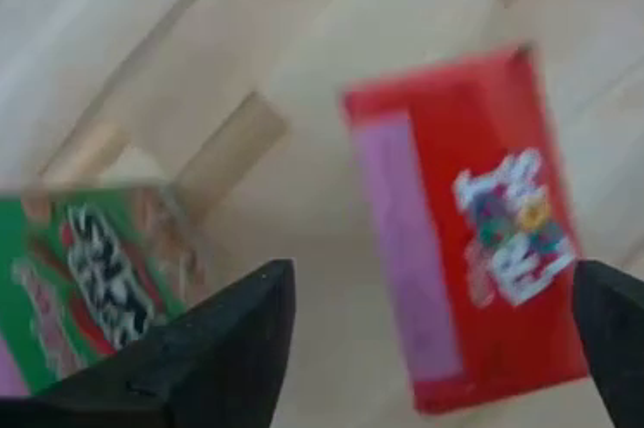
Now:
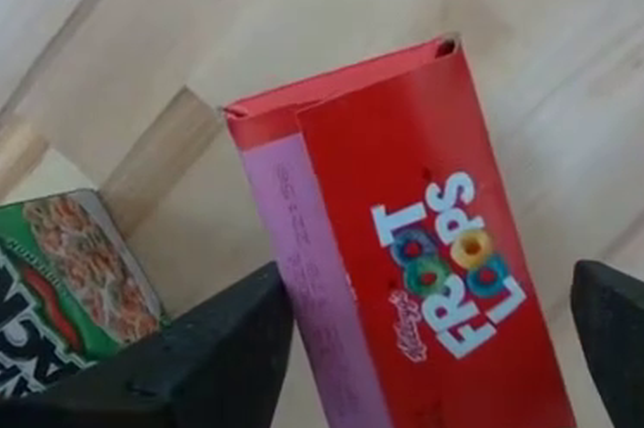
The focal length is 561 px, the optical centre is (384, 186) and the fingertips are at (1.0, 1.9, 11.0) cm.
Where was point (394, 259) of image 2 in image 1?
[472, 218]
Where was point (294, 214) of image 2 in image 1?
[392, 180]
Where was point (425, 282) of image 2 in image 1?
[495, 239]
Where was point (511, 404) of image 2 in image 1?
[559, 347]
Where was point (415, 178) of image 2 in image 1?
[491, 155]
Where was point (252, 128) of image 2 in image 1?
[366, 107]
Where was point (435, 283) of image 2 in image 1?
[503, 240]
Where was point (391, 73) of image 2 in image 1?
[475, 62]
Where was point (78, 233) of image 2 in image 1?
[159, 217]
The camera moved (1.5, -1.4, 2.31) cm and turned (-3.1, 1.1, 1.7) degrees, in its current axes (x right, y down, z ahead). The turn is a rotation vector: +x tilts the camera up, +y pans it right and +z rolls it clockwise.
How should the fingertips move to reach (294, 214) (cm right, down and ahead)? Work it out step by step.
Same point in image 1: (392, 180)
Lens distortion: small
Without the rotation = (392, 180) rotated by (3.1, -1.1, -1.7) degrees = (381, 150)
Disparity in x = 381 - 294 = 87 px
Pixels from centre = 381 - 384 = -3 px
Depth = (focal length * move right - pixels from centre * move ahead) / disparity = (561 * 1.5 - (-3) * 2.31) / 87 = (841.5 - (-6.93)) / 87 = 848.43 / 87 = 9.8 cm
Right of the camera = (x - centre x) * depth / focal length = (294 - 384) * 9.8 / 561 = -1.6 cm
Down from the camera = (y - centre y) * depth / focal length = (214 - 186) * 9.8 / 561 = 0.5 cm
Offset = (right, down, depth) - fingertips = (-1.6, 0.5, 9.8) - (1.0, 1.9, 11.0) = (-2.6, -1.4, -1.2) cm
Is that point where the fingertips would close? maybe
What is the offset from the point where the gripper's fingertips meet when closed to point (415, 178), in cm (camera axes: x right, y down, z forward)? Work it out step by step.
Same point in image 1: (491, 155)
Lens distortion: small
Without the rotation = (491, 155) rotated by (3.1, -1.1, -1.7) degrees = (479, 122)
Disparity in x = 479 - 415 = 64 px
Pixels from centre = 479 - 384 = 95 px
Depth = (focal length * move right - pixels from centre * move ahead) / disparity = (561 * 1.5 - 95 * 2.31) / 64 = (841.5 - 219.45) / 64 = 622.05 / 64 = 9.7 cm
Right of the camera = (x - centre x) * depth / focal length = (415 - 384) * 9.7 / 561 = 0.5 cm
Down from the camera = (y - centre y) * depth / focal length = (178 - 186) * 9.7 / 561 = -0.1 cm
Offset = (right, down, depth) - fingertips = (0.5, -0.1, 9.7) - (1.0, 1.9, 11.0) = (-0.5, -2.0, -1.3) cm
Is that point where the fingertips would close? no
